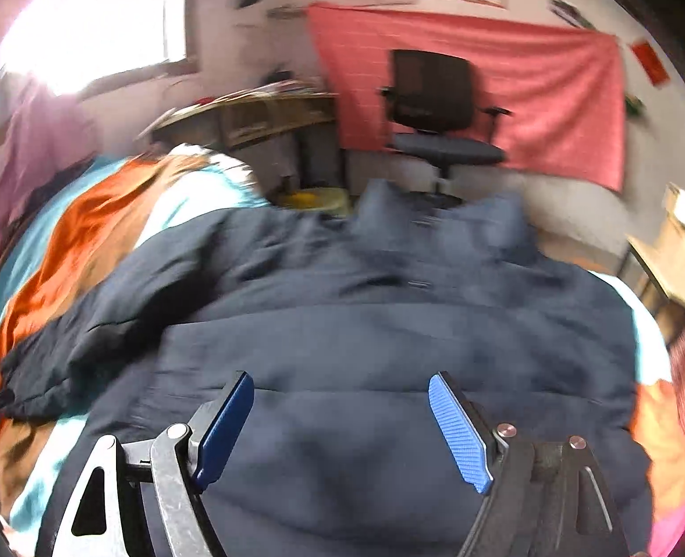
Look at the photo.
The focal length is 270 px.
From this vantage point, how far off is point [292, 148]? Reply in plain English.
Seen from the camera, point [292, 148] lies at a depth of 1706 mm.
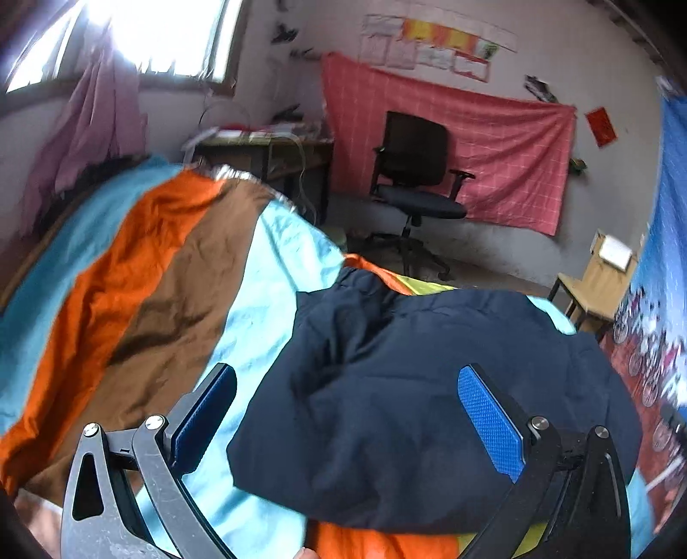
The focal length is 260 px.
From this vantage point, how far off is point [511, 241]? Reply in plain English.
Seen from the camera, point [511, 241] lies at a depth of 1767 mm.
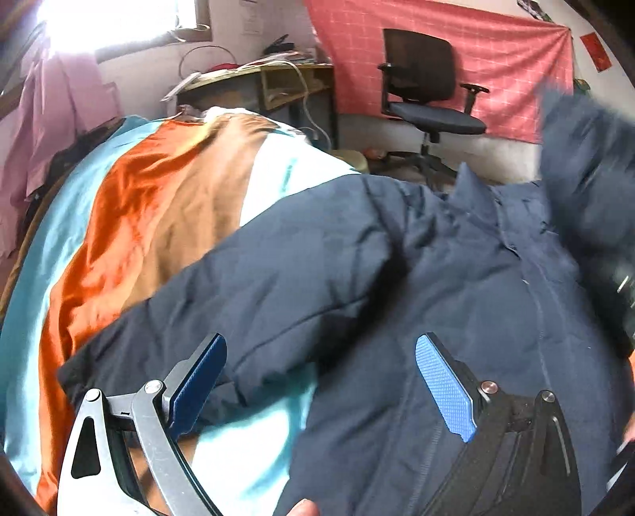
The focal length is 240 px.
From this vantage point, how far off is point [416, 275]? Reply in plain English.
Seen from the camera, point [416, 275] lies at a depth of 243 mm.
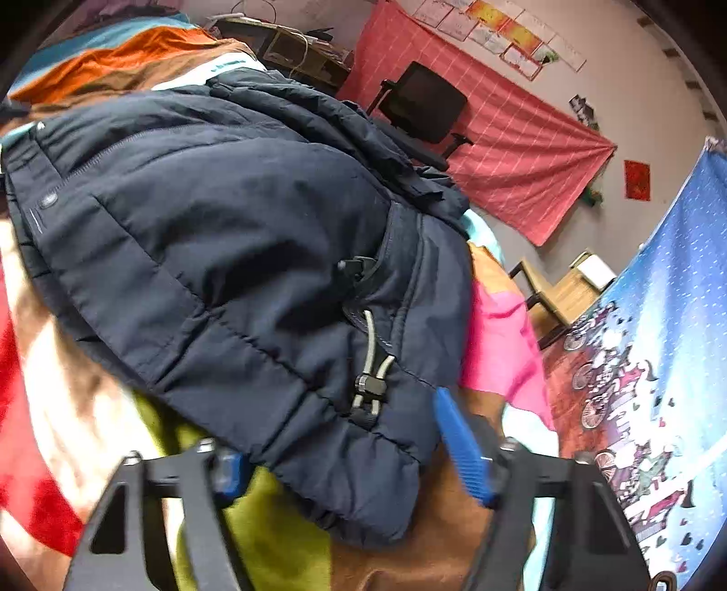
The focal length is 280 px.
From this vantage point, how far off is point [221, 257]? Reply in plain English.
Seen from the camera, point [221, 257] lies at a depth of 94 mm.
